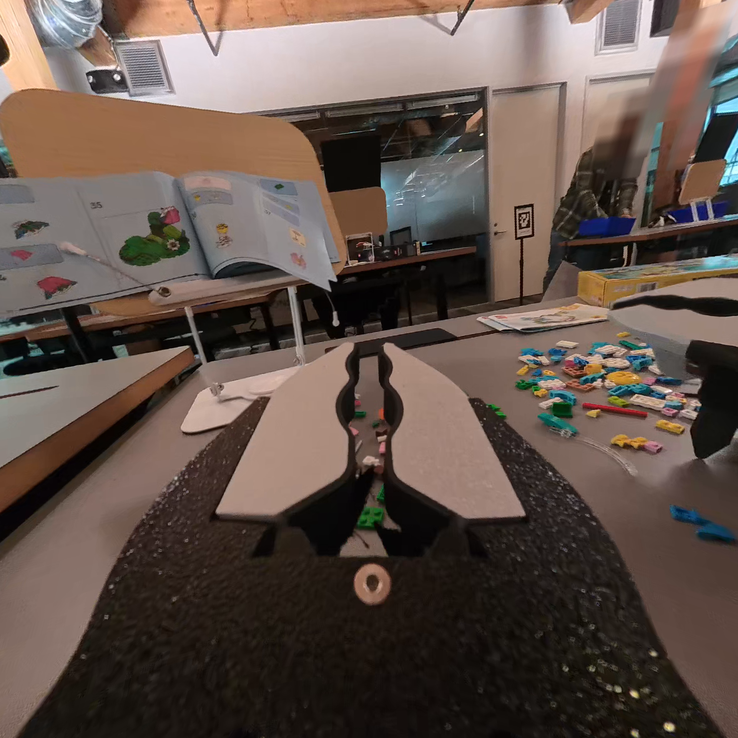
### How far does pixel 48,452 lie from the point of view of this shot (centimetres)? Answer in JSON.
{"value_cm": 30.2}

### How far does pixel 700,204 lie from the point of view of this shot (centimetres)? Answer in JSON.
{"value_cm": 213.5}

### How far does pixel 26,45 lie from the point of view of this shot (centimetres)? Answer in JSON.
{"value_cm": 185.1}

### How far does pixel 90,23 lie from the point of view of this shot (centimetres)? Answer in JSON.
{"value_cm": 210.2}

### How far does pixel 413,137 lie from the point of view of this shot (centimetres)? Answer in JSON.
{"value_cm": 358.4}

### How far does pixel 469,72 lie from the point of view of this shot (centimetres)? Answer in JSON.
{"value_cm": 337.9}

